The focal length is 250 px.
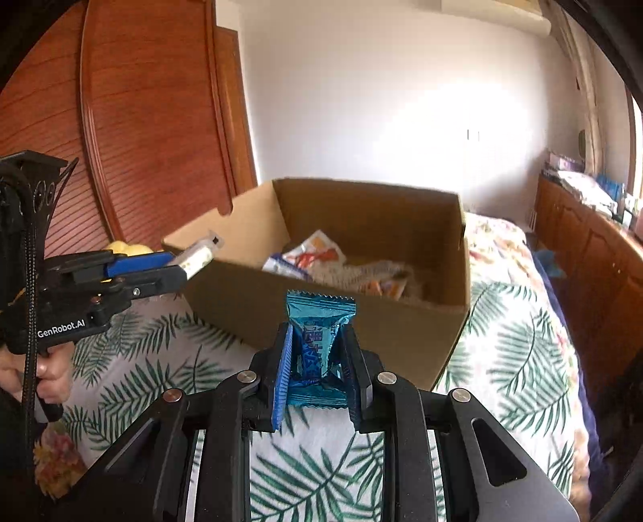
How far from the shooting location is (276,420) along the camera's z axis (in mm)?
67

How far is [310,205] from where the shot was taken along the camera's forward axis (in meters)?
0.402

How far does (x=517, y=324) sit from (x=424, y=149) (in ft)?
5.859

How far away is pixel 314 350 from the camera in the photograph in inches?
4.21

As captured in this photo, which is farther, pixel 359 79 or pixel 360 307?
pixel 359 79

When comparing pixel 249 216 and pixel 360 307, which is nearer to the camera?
pixel 360 307

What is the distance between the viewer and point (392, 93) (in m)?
1.459

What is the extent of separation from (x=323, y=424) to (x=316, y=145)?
2105 mm

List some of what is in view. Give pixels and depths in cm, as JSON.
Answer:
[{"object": "shiny blue candy packet", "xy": [320, 321], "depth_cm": 11.3}]

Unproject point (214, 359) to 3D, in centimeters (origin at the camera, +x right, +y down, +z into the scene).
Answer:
(-11.5, 10.7, 25.4)

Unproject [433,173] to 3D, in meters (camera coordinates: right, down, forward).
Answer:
(0.934, -0.727, 1.688)

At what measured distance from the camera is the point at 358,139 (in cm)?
177.7

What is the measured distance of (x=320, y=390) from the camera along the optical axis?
10.1 centimetres

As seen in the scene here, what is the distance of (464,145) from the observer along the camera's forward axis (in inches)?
57.43

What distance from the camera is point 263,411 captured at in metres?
0.065

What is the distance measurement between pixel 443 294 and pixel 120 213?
3.233 ft

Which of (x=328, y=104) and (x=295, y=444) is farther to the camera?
(x=328, y=104)

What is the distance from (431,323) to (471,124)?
195.8 centimetres
